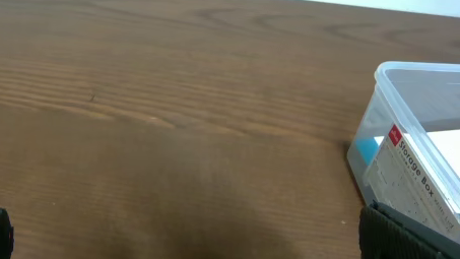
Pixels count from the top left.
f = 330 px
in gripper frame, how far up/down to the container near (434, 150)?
1.5 inches down.
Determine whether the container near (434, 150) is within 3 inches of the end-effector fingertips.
No.
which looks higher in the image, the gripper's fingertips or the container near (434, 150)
The container near (434, 150).
